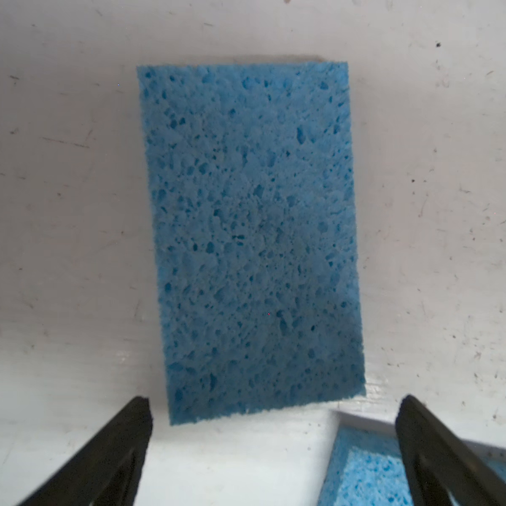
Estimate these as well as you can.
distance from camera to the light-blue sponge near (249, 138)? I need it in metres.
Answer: 0.103 metres
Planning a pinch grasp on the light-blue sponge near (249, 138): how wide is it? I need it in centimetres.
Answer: 7.4 centimetres
